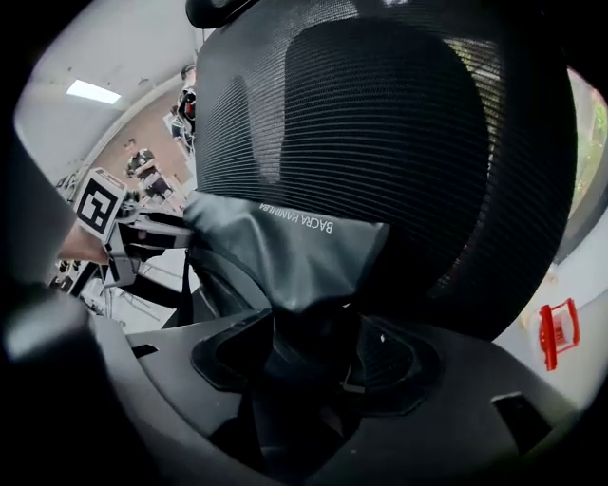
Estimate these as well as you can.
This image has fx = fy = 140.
Prompt: the depth at the point at (443,234)? Round it. Reply in plain English.
Response: I'd say 7 cm.

Prompt: the depth at the point at (191,153)? Round it. Reply in plain English.
Response: I'd say 201 cm.

Prompt: the depth at the point at (186,159)? Round it. Reply in plain English.
Response: I'd say 226 cm.

Prompt: the depth at the point at (189,161)? Round it. Reply in plain English.
Response: I'd say 224 cm.

